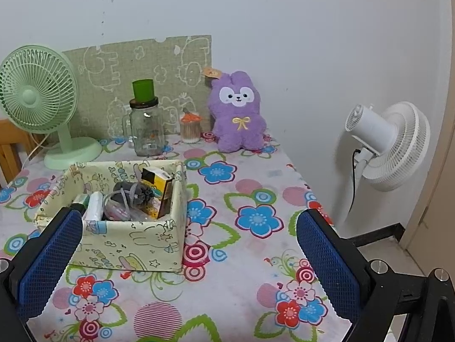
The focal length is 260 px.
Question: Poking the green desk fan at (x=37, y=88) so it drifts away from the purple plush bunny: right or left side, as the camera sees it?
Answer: right

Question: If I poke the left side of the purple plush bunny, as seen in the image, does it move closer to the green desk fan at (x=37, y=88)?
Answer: no

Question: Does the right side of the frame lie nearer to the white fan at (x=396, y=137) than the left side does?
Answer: yes

